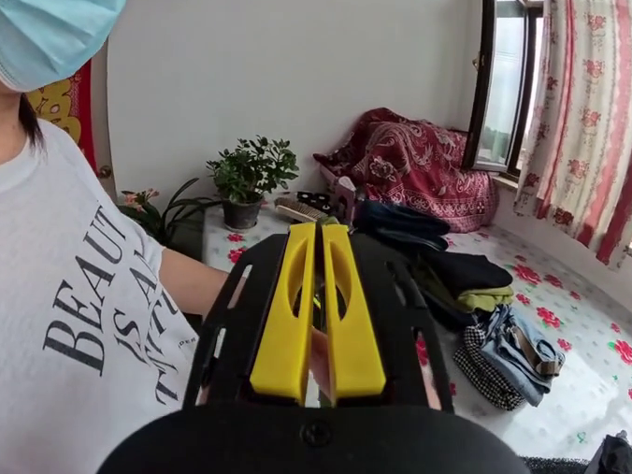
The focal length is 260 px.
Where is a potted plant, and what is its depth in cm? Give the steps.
Position in the image: (257, 166)
Edges: (218, 191), (297, 167)
Span in the image = √((297 − 218)² + (191 − 167)²) = 83 px
Actual span ≈ 38.6 cm
Distance = focal length × actual span / span in the image = 260 × 38.6 / 83 = 120.9 cm
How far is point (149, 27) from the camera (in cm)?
106.0
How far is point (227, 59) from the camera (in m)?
1.299
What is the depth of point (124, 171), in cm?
137.0
